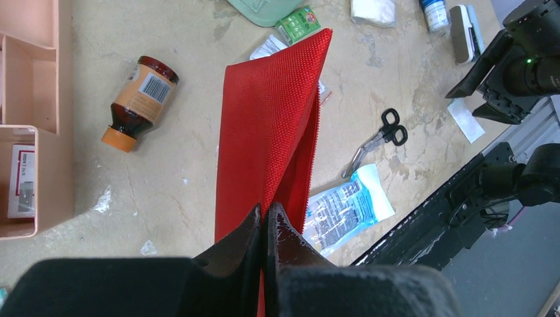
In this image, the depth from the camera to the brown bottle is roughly 28 centimeters.
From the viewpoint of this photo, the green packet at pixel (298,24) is 38 centimeters away.
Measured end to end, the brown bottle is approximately 10 centimeters.
